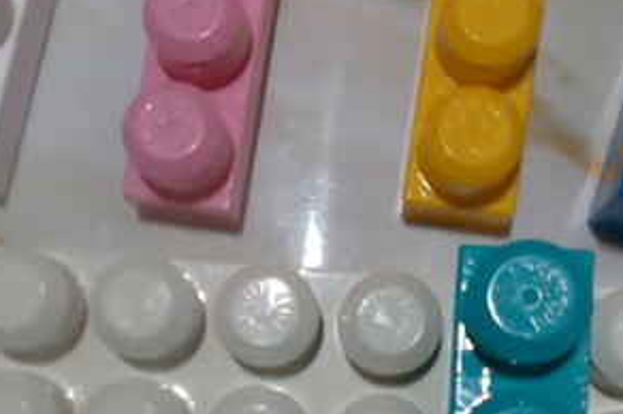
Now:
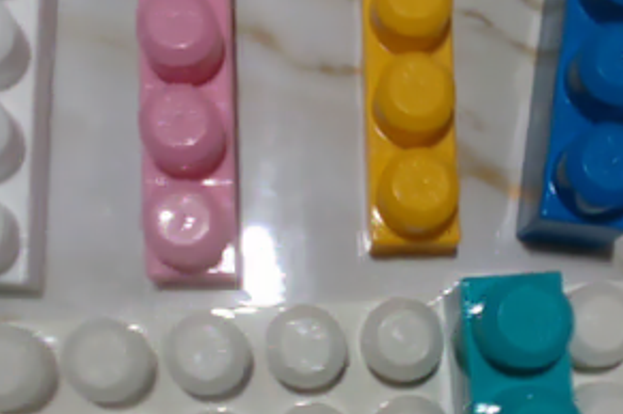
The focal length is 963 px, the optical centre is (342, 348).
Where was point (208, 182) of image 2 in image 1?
[217, 91]
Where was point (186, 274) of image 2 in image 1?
[171, 201]
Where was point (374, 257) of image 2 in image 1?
[407, 221]
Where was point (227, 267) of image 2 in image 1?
[223, 203]
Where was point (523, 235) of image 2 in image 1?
[597, 222]
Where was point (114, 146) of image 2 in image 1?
[121, 40]
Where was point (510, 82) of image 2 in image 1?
[613, 35]
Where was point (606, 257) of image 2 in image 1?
out of view
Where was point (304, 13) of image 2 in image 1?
out of view
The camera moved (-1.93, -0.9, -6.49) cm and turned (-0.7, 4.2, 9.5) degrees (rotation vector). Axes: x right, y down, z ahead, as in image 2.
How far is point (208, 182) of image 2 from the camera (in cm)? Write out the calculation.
Match in image 1: (217, 91)
Lens distortion: small
Corrected for the turn = (217, 91) rotated by (0.7, -4.2, -9.5) degrees = (102, 105)
Shift in x = 102 - 208 = -106 px
Pixels from centre = 102 - 342 = -240 px
Depth = (focal length × move right - pixels from centre × move ahead) / shift = (963 × (-1.93) - (-240) × (-6.49)) / (-106) = (-1858.59 - 1557.6) / (-106) = -3416.19 / (-106) = 32.2 cm
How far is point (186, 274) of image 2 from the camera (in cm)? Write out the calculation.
Match in image 1: (171, 201)
Lens distortion: small
Corrected for the turn = (171, 201) rotated by (0.7, -4.2, -9.5) degrees = (74, 223)
Shift in x = 74 - 186 = -112 px
Pixels from centre = 74 - 342 = -268 px
Depth = (focal length × move right - pixels from centre × move ahead) / shift = (963 × (-1.93) - (-268) × (-6.49)) / (-112) = (-1858.59 - 1739.32) / (-112) = -3597.91 / (-112) = 32.1 cm
